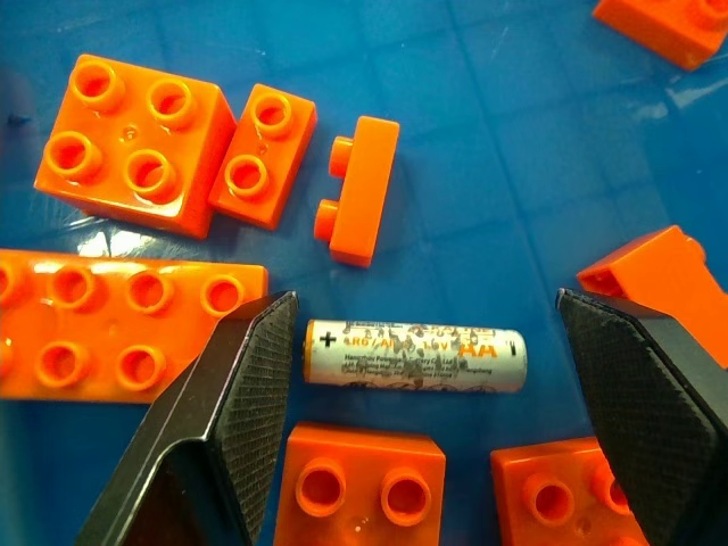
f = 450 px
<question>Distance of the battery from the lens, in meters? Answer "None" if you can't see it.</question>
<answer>0.098</answer>
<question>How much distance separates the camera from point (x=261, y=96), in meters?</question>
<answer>0.105</answer>
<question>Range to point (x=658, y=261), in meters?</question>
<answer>0.101</answer>
